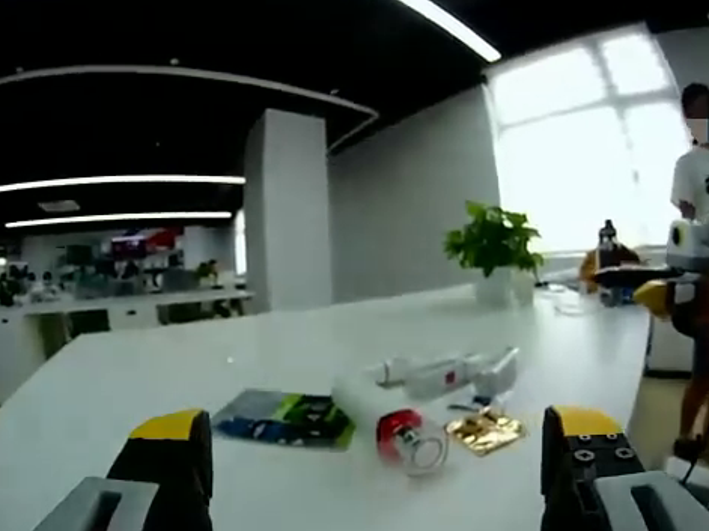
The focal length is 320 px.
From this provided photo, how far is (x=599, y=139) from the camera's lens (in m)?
1.796

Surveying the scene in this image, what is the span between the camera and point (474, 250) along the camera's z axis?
3.529 feet

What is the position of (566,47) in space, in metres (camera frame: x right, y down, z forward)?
(1.812, -1.915, 1.828)

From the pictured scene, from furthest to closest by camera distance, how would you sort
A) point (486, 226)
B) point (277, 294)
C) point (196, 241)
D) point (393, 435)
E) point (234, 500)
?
point (196, 241), point (277, 294), point (486, 226), point (393, 435), point (234, 500)

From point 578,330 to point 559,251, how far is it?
201.2 cm

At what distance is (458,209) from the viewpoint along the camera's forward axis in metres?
2.933

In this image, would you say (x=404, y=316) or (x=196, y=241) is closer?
(x=404, y=316)

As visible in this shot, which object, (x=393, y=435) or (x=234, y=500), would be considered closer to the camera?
(x=234, y=500)

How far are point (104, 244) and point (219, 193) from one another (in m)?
2.272

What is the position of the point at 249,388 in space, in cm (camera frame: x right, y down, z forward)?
(-14.9, 17.2, 41.0)

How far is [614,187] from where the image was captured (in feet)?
5.763

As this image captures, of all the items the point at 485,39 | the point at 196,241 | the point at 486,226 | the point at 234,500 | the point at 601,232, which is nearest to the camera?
the point at 234,500

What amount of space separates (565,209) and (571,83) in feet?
3.666

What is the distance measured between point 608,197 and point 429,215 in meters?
1.812

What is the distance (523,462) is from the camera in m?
0.191

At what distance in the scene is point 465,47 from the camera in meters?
2.406

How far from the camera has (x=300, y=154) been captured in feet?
10.614

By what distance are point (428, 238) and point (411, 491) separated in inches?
125.17

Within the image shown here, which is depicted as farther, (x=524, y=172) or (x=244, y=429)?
(x=524, y=172)

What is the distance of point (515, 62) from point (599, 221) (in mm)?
1650

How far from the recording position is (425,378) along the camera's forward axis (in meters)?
0.362

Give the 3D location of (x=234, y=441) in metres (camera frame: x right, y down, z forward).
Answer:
(-0.120, 0.171, 0.264)

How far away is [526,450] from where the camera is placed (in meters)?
0.207
